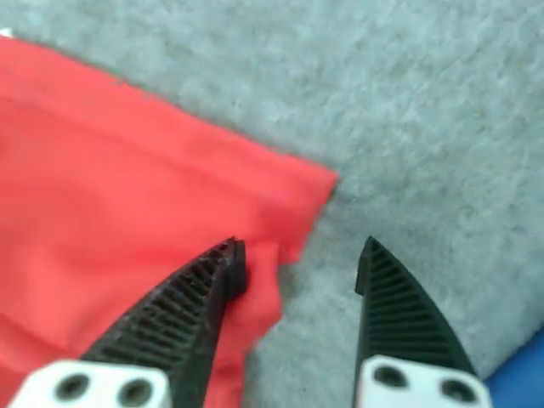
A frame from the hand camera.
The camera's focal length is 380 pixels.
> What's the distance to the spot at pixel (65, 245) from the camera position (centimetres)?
roughly 12.9 cm
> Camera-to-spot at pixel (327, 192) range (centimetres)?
roughly 12.4 cm
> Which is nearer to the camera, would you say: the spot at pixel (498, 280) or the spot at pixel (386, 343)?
the spot at pixel (386, 343)
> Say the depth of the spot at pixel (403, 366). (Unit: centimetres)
roughly 7.7 cm
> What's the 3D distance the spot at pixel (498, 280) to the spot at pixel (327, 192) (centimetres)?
roughly 7.1 cm
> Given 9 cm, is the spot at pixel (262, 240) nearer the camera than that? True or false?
false
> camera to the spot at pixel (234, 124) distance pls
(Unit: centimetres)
roughly 11.7 cm
